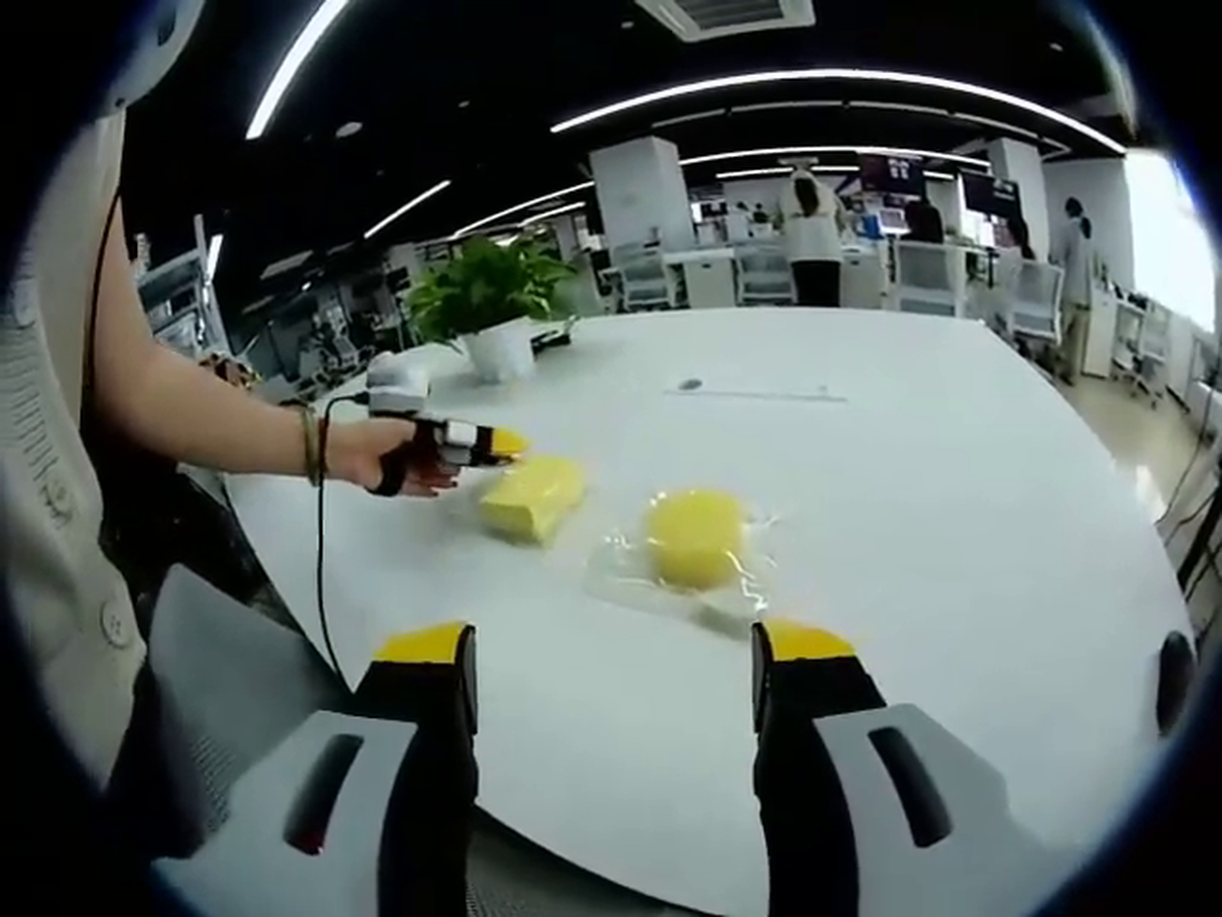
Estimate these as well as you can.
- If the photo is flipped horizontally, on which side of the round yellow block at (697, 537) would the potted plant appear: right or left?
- Right
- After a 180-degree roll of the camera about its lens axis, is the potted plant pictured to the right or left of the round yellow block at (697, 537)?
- Right
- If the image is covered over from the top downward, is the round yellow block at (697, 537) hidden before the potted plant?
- No
